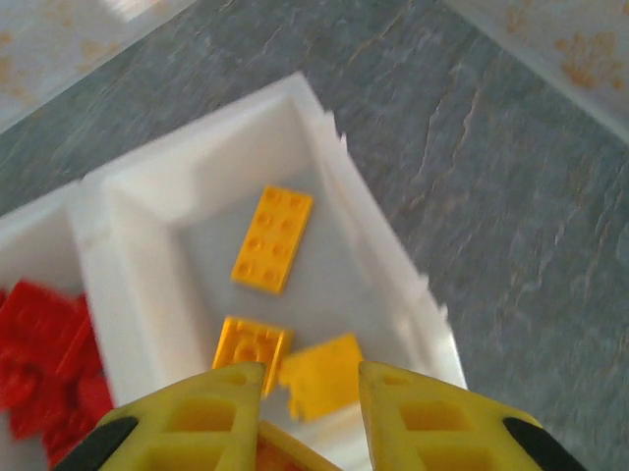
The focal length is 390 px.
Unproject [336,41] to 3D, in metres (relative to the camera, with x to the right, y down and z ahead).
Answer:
(0.014, -0.146, 0.292)

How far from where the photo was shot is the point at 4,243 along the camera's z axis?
188 mm

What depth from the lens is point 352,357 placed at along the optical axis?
0.616 feet

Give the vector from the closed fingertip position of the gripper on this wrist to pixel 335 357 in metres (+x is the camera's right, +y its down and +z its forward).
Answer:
(0.008, 0.027, 0.095)

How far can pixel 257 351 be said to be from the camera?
196 mm

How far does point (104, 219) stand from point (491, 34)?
0.28 m

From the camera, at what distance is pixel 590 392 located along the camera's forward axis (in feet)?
0.65

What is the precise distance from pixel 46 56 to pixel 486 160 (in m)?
0.36

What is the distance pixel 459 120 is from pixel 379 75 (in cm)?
6.6

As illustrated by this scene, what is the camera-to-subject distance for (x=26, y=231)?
0.19 metres

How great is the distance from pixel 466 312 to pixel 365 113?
148 millimetres

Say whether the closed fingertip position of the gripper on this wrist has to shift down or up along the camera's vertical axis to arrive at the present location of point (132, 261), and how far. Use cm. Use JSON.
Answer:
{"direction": "up", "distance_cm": 2.2}

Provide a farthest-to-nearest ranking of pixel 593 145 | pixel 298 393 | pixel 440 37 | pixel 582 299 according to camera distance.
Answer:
1. pixel 440 37
2. pixel 593 145
3. pixel 582 299
4. pixel 298 393

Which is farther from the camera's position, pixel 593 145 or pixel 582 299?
pixel 593 145

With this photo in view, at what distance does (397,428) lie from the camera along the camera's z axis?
61 mm

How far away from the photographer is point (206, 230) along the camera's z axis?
0.25 meters

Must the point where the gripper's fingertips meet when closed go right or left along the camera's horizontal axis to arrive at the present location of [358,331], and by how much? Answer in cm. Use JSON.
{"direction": "right", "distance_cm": 2.2}

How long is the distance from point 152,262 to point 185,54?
19.6 centimetres

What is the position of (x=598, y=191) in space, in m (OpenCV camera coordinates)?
(0.169, -0.024, 0.230)

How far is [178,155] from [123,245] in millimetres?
50

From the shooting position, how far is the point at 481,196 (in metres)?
0.24

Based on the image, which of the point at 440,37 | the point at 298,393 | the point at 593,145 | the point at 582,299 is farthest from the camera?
the point at 440,37

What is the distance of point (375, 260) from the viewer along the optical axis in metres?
0.16

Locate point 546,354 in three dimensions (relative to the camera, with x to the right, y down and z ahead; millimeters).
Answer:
(124, 67, 207)

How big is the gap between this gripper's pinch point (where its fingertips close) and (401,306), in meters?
0.07
